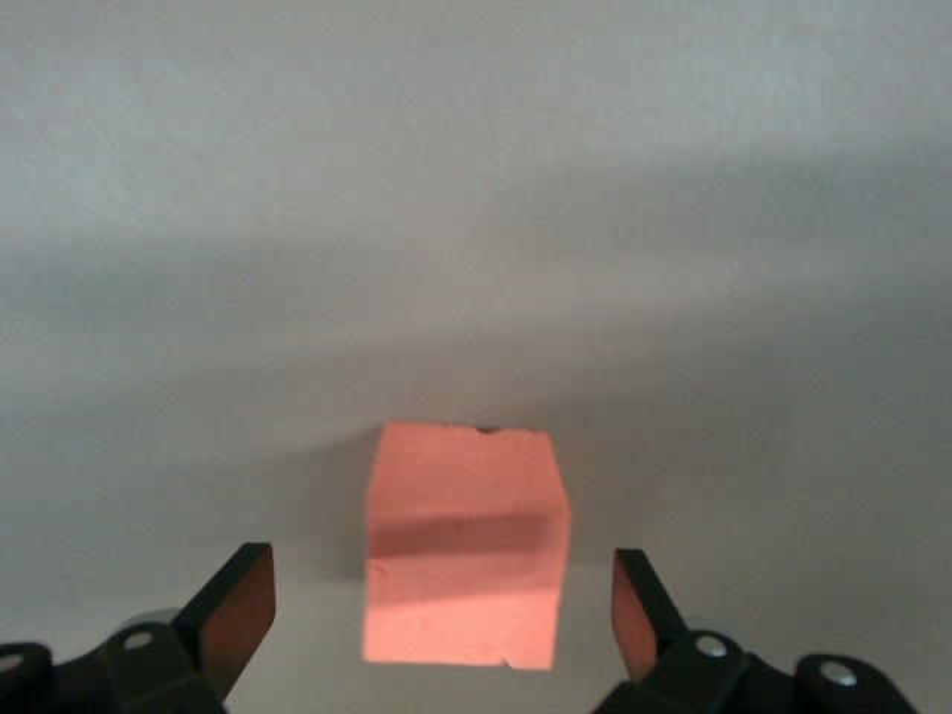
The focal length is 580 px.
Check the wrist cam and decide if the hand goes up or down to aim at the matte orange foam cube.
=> Up
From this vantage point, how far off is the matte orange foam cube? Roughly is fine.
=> Roughly 17 centimetres
